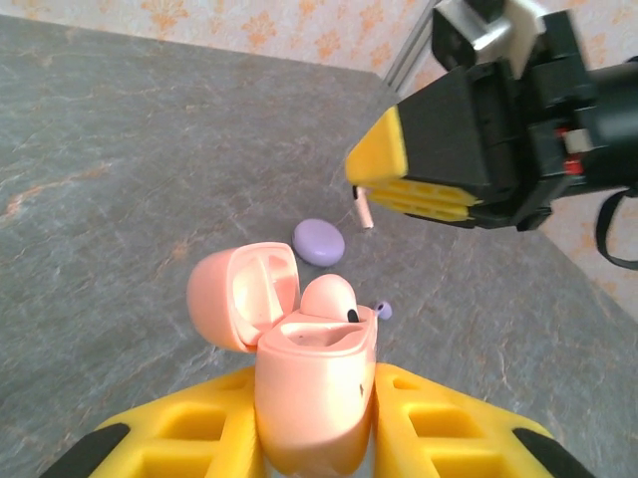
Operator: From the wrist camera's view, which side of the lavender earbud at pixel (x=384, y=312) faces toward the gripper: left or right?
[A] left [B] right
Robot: A
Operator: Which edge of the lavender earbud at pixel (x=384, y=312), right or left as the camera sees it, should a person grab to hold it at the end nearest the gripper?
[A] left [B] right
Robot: A
